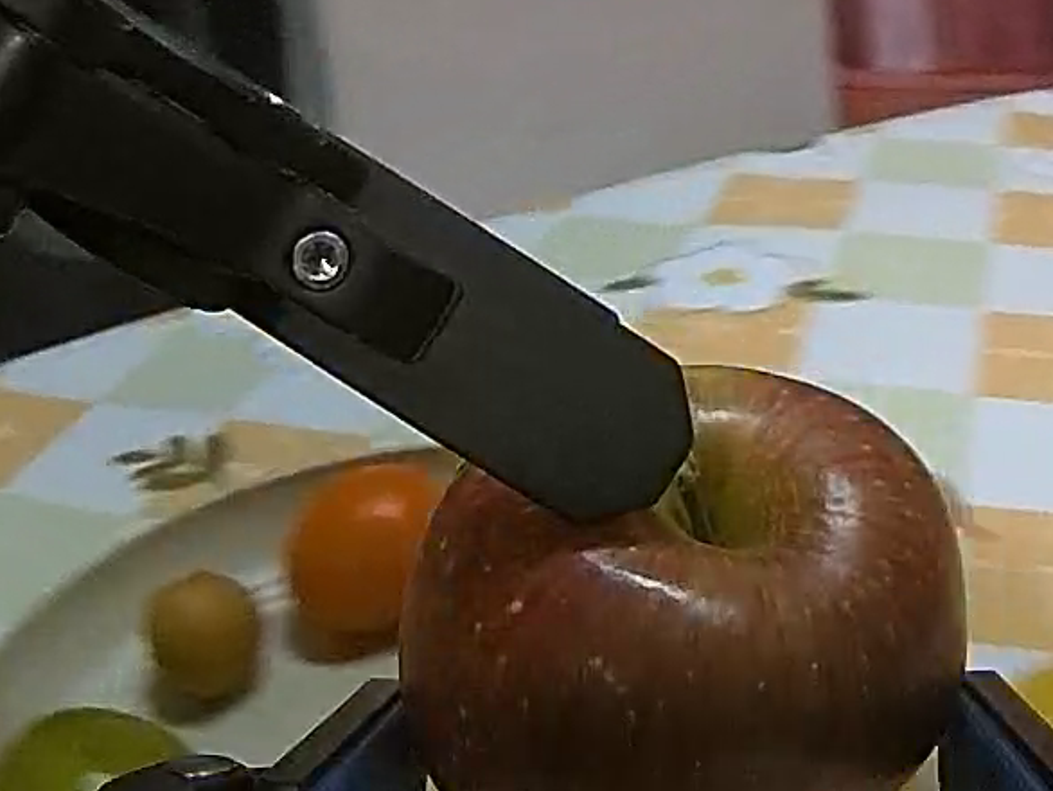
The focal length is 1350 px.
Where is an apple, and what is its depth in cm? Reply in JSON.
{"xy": [658, 705], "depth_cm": 11.7}
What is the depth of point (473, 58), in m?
1.270
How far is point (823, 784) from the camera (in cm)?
12.2
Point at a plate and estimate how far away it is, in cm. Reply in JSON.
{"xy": [79, 649], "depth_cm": 27.3}
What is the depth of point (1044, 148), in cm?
55.4
